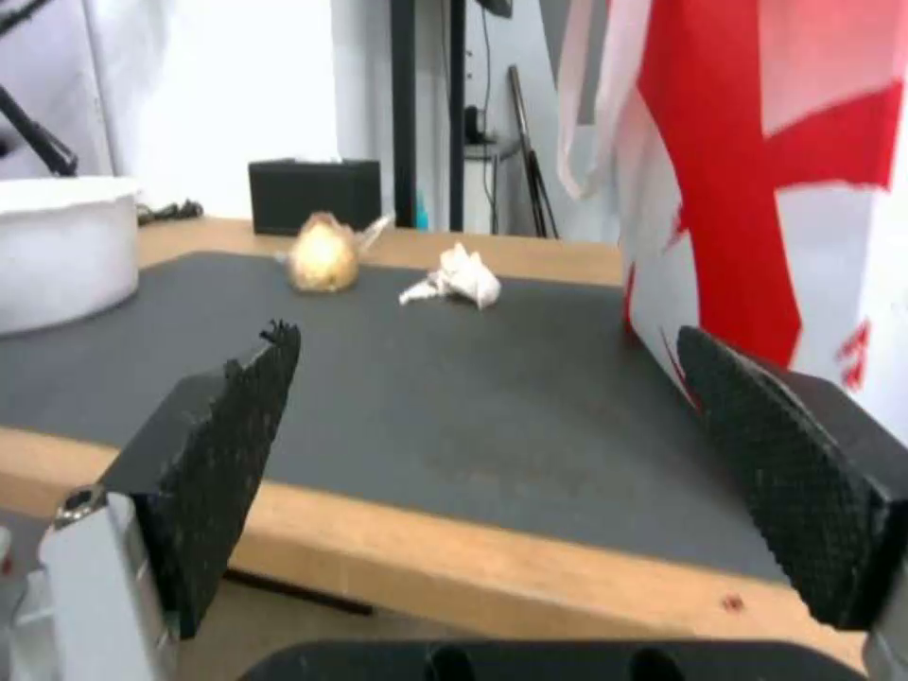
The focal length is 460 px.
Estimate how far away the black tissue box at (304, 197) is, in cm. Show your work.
Real size ≈ 23.0 cm
Edge pixels: (251, 197), (380, 197)
Apparent size = 380 - 251 = 129 px
Distance = focal length * real size / apparent size = 460 * 23.0 / 129 = 82.0 cm
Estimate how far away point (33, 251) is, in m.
0.42
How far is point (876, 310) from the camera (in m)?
0.20
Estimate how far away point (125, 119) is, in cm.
98.8
